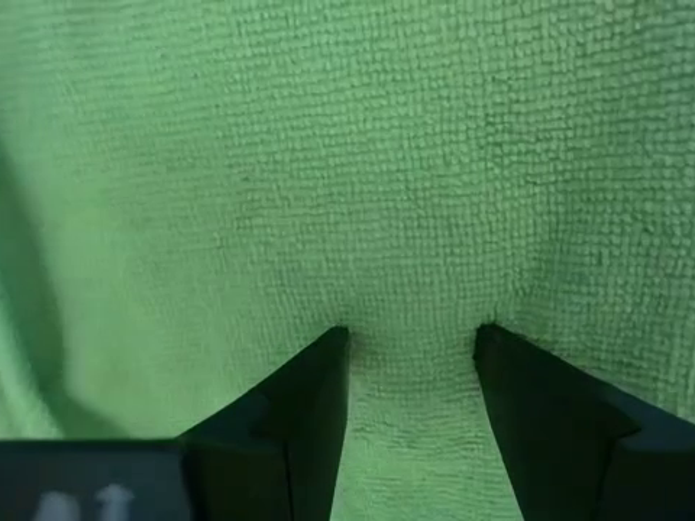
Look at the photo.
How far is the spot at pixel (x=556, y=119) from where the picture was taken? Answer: Looks like 8.4 centimeters.
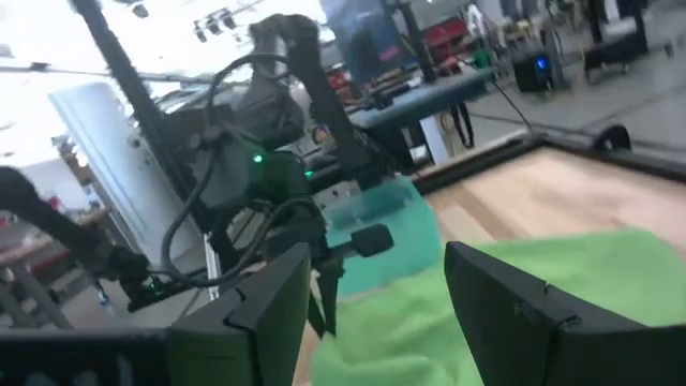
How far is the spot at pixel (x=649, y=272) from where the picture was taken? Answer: Looks like 31.4 centimeters.
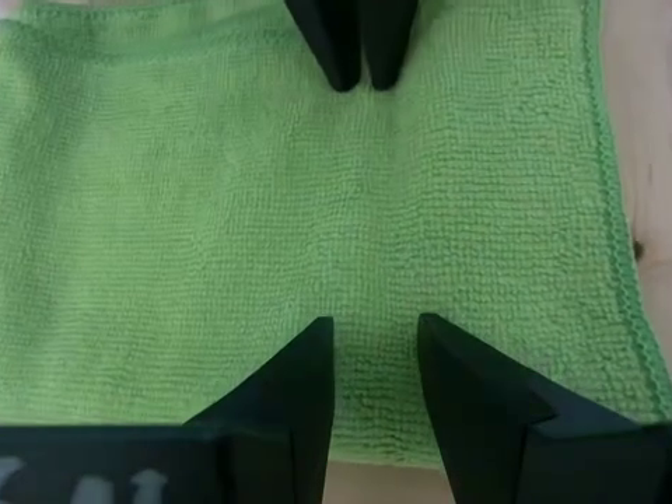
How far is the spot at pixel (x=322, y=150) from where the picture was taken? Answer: Looks like 13.9 centimeters.
